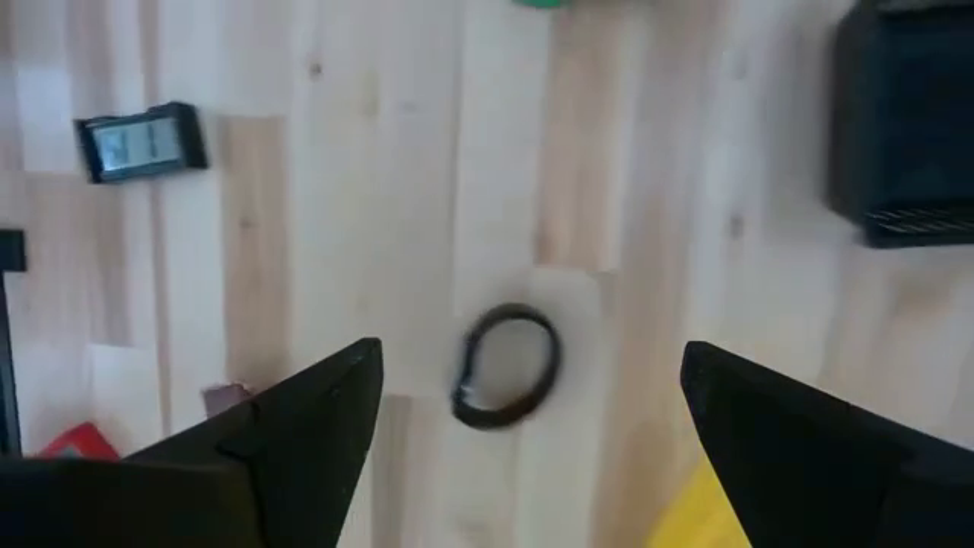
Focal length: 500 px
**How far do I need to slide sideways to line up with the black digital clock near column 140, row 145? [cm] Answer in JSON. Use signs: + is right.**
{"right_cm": -19.9}

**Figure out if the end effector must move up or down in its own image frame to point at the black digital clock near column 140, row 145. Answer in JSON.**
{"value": "up"}

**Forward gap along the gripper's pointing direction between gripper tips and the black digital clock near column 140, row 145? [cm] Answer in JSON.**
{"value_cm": 17.7}

